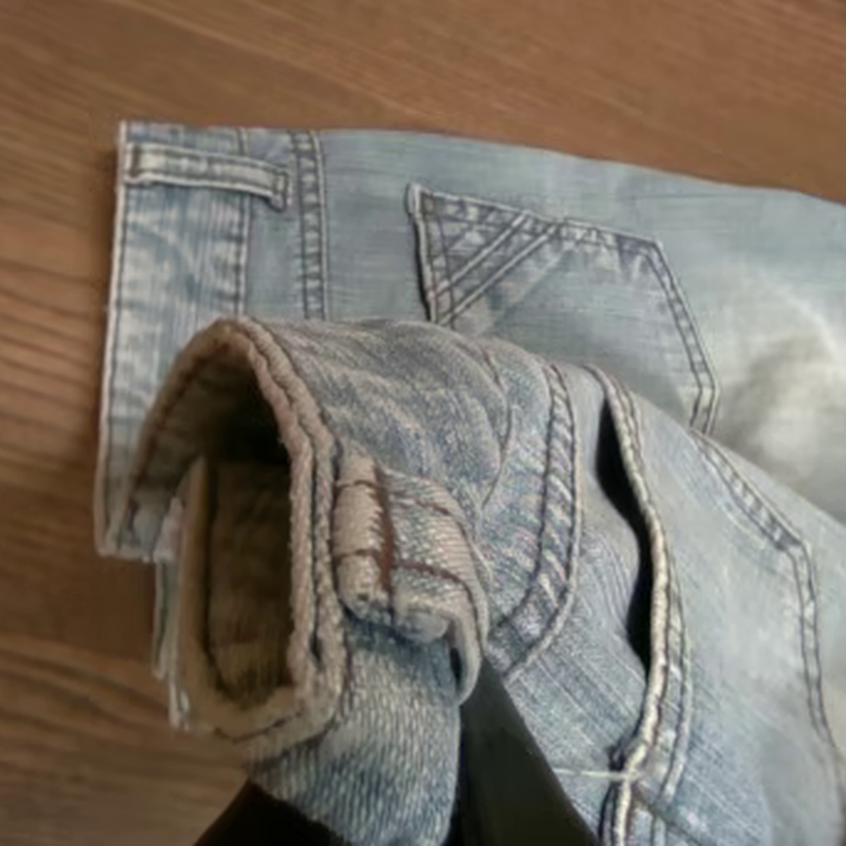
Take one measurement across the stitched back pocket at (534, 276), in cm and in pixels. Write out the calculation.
True span ≈ 11.9 cm
Edge pixels: (417, 229), (701, 345)
Span in pixels = √((701 − 417)² + (345 − 229)²) = 307 px
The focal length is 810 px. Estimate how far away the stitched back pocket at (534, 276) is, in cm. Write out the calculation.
Depth = focal length × true span / span in pixels = 810 × 11.9 / 307 = 31.4 cm
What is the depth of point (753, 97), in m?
0.37
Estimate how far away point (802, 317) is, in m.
0.33
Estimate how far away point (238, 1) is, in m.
0.30
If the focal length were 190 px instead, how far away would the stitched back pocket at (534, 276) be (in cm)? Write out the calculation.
Depth = focal length × true span / span in pixels = 190 × 11.9 / 307 = 7.4 cm
